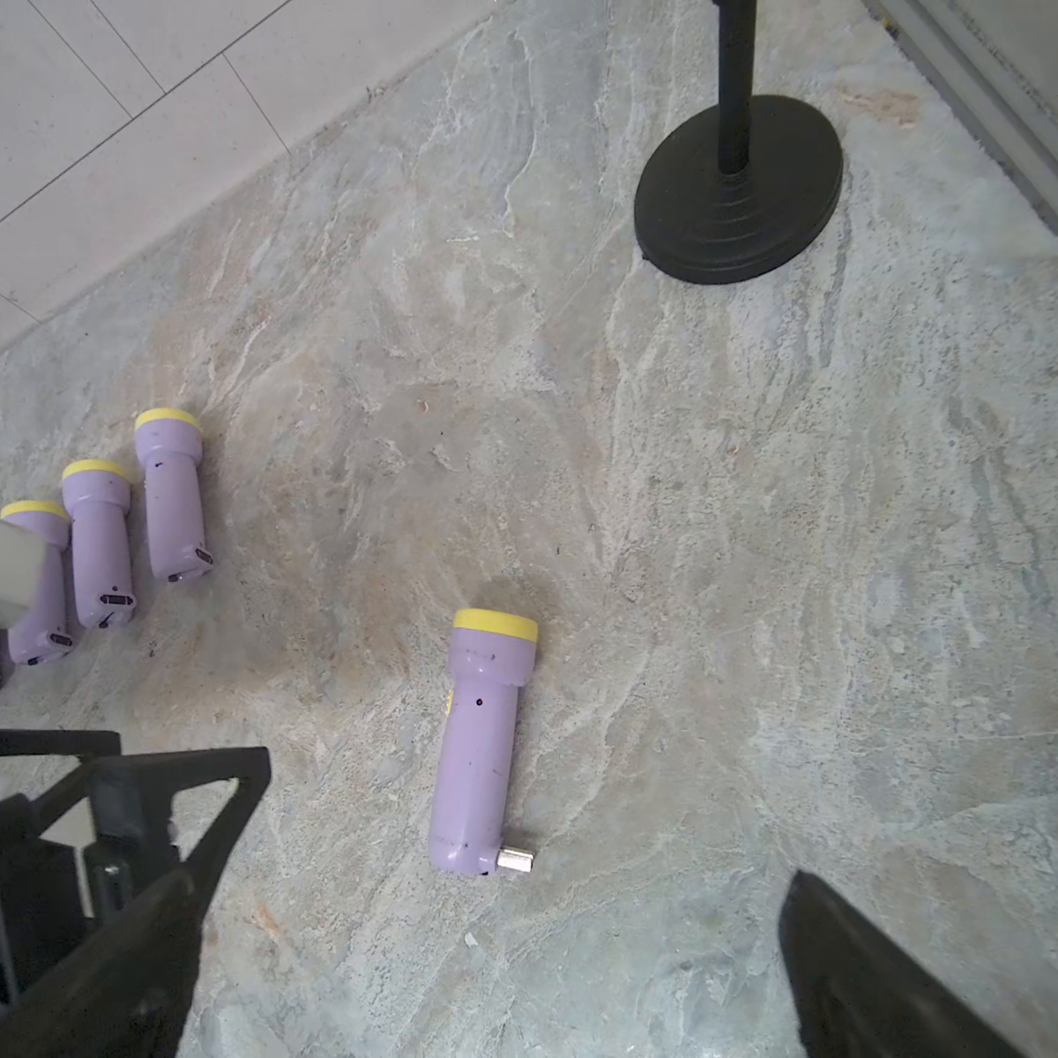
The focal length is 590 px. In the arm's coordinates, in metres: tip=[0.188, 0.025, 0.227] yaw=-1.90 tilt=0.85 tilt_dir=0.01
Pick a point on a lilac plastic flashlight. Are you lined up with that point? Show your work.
Lilac plastic flashlight: pixel (492, 641)
Where the gripper would land, going straight down: (647, 817)
Gap right in the picture ≈ -0.066 m
Gap up in the picture ≈ 0.078 m
Picture right, in the arm's axes = (cos(yaw), sin(yaw)) = (cos(-1.90), sin(-1.90)) = (-0.323, -0.946)
Picture up, in the arm's axes = (-sin(yaw), cos(yaw)) = (0.946, -0.323)
Move = gap right × picture right + gap up × picture up = -0.066 × (-0.323, -0.946) + 0.078 × (0.946, -0.323) = (0.095, 0.037) m
Goal = tip + move = (0.188, 0.025) + (0.095, 0.037) = (0.283, 0.062) m
Length of the move = √(0.095² + 0.037²) = 0.102 m
Lined up (within 0.02 m)? 0.102 ≥ 0.02, so no
